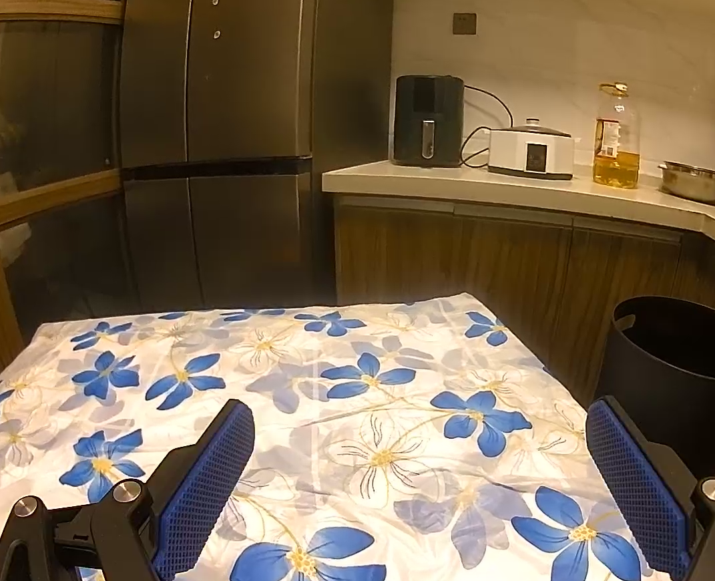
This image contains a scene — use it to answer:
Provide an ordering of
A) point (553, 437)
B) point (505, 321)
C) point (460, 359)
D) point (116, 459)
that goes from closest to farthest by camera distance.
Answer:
point (116, 459) → point (553, 437) → point (460, 359) → point (505, 321)

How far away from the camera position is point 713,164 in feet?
3.426

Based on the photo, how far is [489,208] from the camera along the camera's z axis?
36.64 inches

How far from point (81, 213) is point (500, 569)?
1447 millimetres

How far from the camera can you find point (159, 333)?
1.764 ft

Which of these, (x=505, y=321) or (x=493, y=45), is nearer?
(x=505, y=321)

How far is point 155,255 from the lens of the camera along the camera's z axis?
120.8cm

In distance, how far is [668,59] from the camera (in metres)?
0.988

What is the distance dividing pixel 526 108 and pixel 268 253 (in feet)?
3.288

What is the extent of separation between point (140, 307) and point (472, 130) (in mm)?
1324

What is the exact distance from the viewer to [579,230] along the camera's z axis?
2.837ft

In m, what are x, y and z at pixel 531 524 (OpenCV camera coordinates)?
(0.123, 0.176, 0.252)

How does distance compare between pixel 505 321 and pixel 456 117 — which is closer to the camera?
pixel 505 321

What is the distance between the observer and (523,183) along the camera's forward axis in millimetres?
930

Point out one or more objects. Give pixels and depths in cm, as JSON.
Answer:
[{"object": "tall dark refrigerator", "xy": [249, 90], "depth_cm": 90.0}]

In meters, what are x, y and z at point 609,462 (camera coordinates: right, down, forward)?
(0.063, 0.045, 0.084)

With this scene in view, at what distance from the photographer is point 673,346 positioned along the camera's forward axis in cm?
45.8

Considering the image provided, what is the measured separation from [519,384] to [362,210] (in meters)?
0.711
